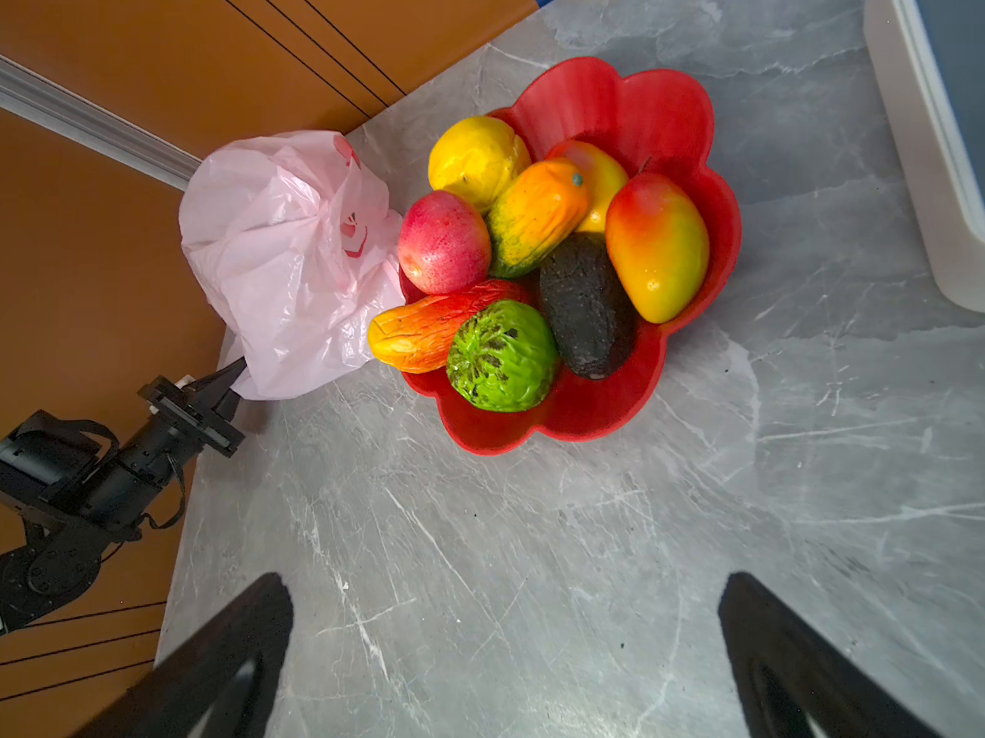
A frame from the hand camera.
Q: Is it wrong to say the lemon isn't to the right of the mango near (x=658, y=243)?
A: No.
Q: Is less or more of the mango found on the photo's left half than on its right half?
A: Less.
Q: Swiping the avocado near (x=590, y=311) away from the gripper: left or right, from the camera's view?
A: Right.
